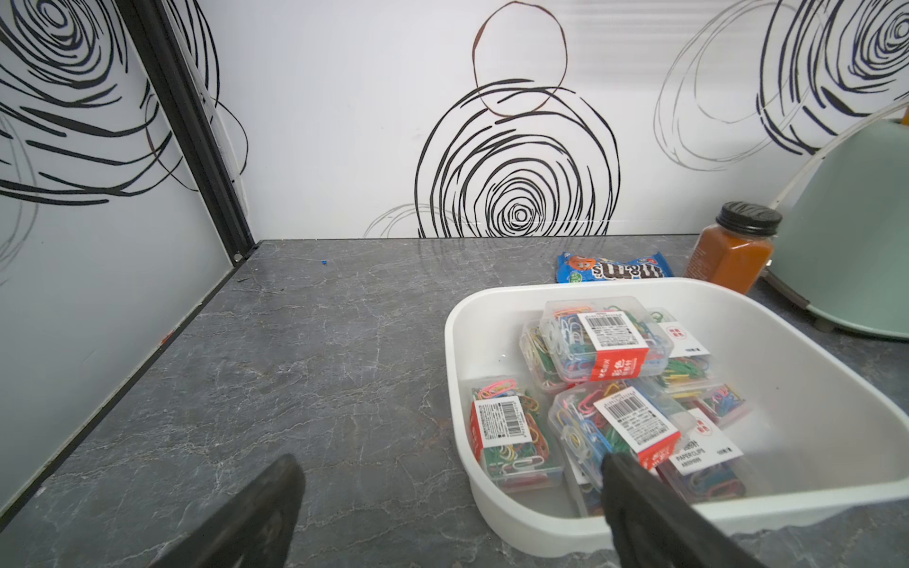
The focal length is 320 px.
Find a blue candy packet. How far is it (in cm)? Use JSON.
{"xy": [579, 269], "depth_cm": 37.5}
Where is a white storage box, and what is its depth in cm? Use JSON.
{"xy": [822, 434], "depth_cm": 19.9}
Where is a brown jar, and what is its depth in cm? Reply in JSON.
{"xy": [734, 249], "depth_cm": 27.9}
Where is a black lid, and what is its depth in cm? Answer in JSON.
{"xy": [743, 217], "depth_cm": 27.1}
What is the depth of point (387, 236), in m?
0.52
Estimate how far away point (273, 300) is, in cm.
35.9
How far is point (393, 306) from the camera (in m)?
0.35
